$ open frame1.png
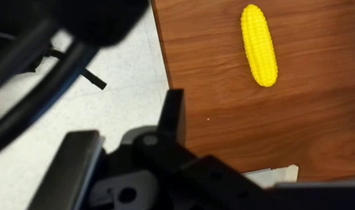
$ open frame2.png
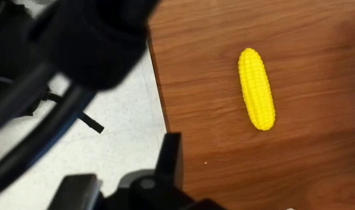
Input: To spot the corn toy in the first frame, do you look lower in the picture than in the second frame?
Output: No
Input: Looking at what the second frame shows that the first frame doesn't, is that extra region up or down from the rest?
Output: Up
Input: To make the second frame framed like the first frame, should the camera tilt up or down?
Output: Down
